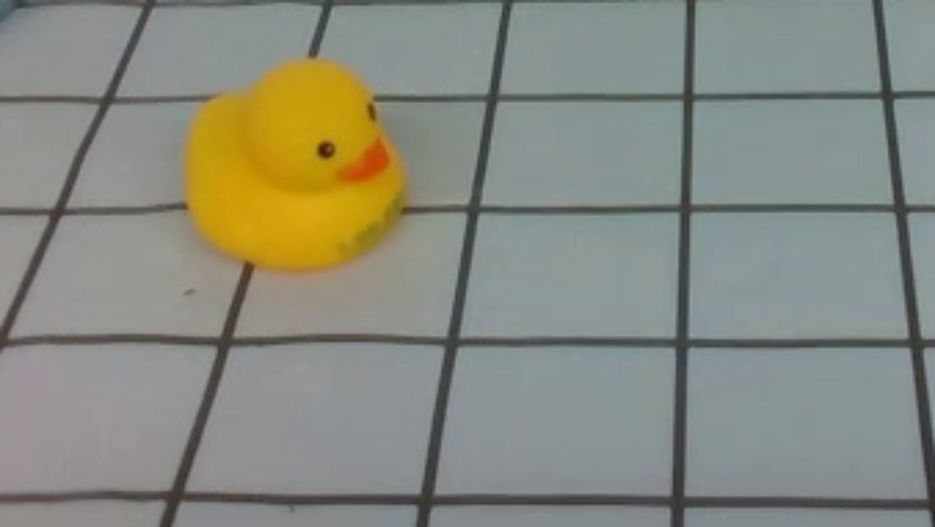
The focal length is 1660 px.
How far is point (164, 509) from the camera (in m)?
0.27
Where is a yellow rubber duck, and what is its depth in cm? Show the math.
Position in the image: (293, 166)
Opposite edges: (191, 216), (384, 133)
Size in pixels = √((384 - 191)² + (216 - 133)²) = 210 px
Actual size ≈ 3.9 cm
Distance from the camera = focal length · actual size / size in pixels = 1660 · 3.9 / 210 = 30.8 cm
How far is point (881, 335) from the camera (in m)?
0.29
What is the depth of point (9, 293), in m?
0.30
